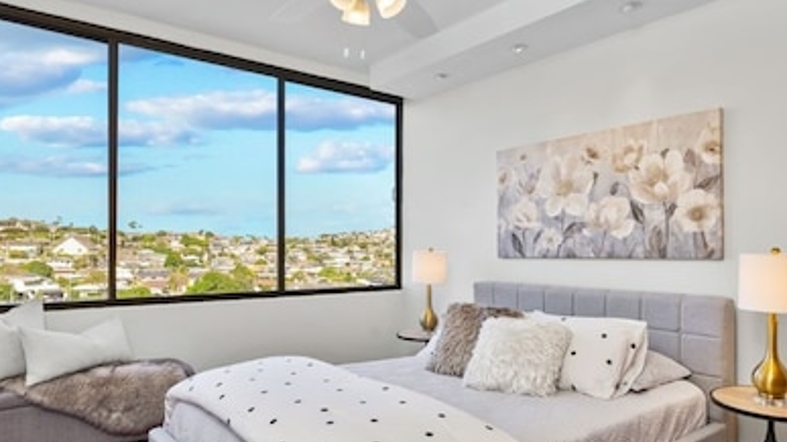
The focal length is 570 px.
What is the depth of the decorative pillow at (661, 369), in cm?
306.4
